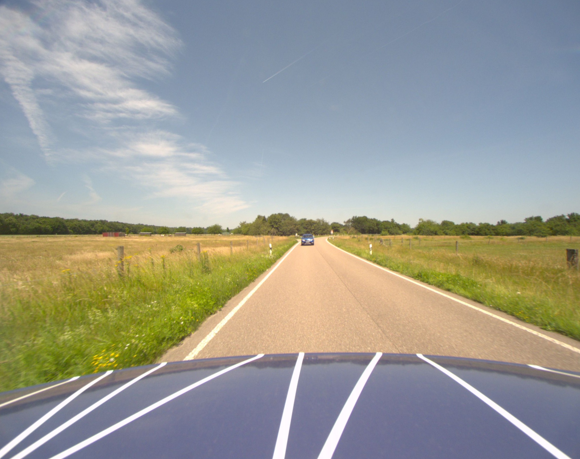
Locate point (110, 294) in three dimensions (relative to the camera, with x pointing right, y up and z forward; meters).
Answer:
(-3.92, -1.42, 5.21)

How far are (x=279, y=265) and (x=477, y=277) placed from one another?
30.9ft

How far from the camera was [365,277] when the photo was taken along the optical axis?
9047 mm

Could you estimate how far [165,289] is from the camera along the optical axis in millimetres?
6483

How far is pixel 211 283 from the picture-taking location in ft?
25.4

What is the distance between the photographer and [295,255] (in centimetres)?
1887

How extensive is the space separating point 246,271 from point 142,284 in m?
4.34

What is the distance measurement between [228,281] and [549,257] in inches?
1120

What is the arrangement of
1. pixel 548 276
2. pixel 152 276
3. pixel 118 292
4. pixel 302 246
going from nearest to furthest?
pixel 118 292
pixel 152 276
pixel 548 276
pixel 302 246

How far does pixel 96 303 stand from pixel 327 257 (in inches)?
525

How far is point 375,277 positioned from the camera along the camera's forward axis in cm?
897

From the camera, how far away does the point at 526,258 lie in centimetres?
1778

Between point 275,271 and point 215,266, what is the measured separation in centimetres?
285

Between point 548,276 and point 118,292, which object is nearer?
point 118,292

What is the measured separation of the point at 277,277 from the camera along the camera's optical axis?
30.5ft

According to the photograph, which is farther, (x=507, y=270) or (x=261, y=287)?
(x=507, y=270)

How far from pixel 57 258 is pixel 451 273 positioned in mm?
24343

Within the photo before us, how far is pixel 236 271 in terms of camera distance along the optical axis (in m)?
9.71

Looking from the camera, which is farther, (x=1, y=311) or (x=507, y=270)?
(x=507, y=270)

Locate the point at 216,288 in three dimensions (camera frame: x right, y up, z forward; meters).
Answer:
(-2.11, -1.74, 6.73)

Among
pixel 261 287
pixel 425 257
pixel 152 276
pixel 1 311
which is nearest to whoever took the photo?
pixel 1 311

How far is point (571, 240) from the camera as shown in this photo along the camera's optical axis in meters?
40.4

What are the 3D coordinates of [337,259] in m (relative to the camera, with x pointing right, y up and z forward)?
(3.33, -2.08, 15.76)
